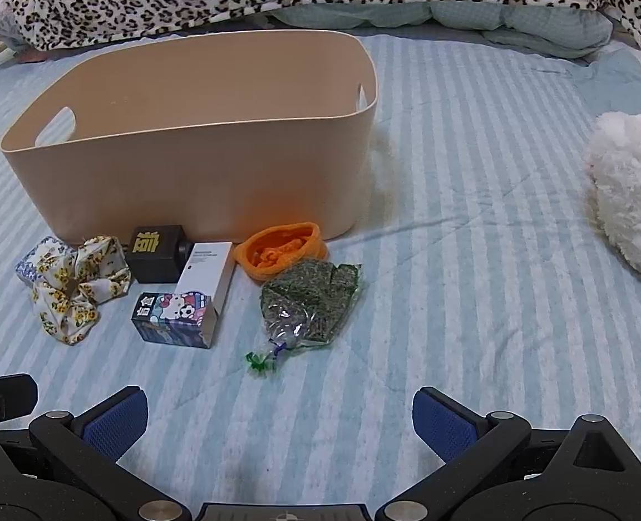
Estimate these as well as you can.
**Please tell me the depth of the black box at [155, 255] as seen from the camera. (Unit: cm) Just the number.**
28.0

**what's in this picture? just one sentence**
a beige bin sits on a blue and white striped sheet with a few small items in front of it, including little boxes, a floral scrunchie, an orange fabric item and a bag of something green.

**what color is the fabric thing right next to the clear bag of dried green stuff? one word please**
orange

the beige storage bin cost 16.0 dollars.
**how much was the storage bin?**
the storage bin cost 16.0 dollars.

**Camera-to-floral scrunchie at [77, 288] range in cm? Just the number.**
26.8

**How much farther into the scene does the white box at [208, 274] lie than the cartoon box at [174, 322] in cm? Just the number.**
3.8

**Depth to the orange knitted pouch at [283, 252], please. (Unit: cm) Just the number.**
29.6

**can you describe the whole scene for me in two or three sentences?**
a big beige bin with handle holes sits on a blue and white striped sheet, with a floral fabric scrunchie, some small boxes, an orange fabric item and a clear bag of green flakes lined up in front of it. two black gripper jaws with blue pads reach in from the bottom. there's leopard print fabric at the back and something white and fluffy on the right.

